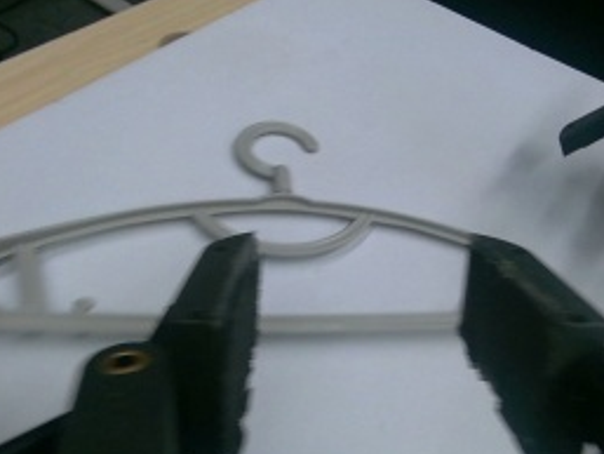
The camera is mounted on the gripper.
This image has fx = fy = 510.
Verify: the surface at (330, 15) has smaller depth from the camera than the surface at (264, 264).
Answer: Nope.
Verify: the surface at (325, 309) has smaller depth from the camera than the surface at (299, 424).
Answer: Nope.
Verify: the surface at (1, 236) has smaller depth from the camera than the surface at (497, 102).
Answer: Yep.
depth from camera for the surface at (95, 292)
Answer: ~30.1 centimetres.
